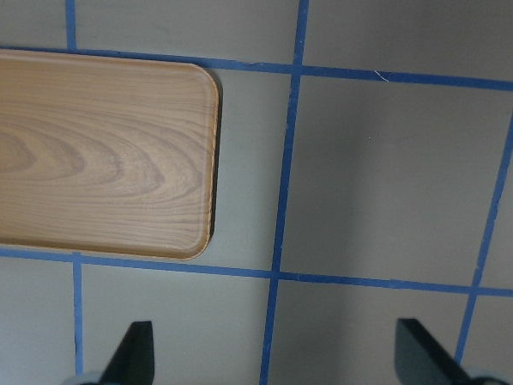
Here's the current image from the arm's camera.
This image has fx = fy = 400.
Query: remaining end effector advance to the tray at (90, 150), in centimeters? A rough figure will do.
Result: 30 centimeters.
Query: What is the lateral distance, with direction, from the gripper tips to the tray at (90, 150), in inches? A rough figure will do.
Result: Left 7 inches.
